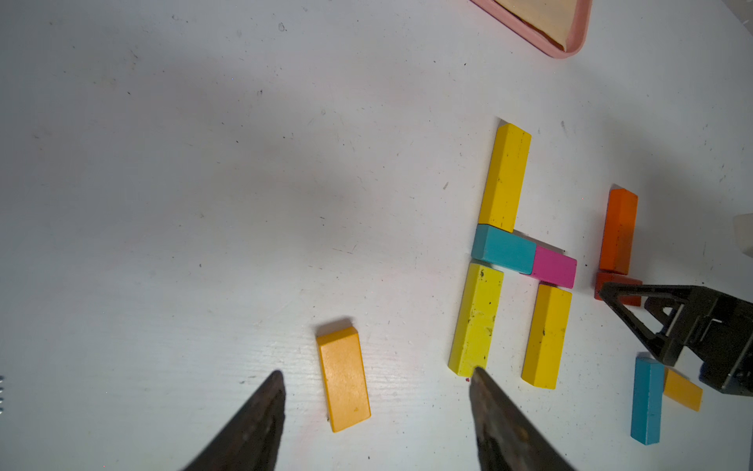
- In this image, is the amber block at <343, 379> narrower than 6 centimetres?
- Yes.
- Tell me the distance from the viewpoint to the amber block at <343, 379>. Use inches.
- Its depth is about 7.2 inches.
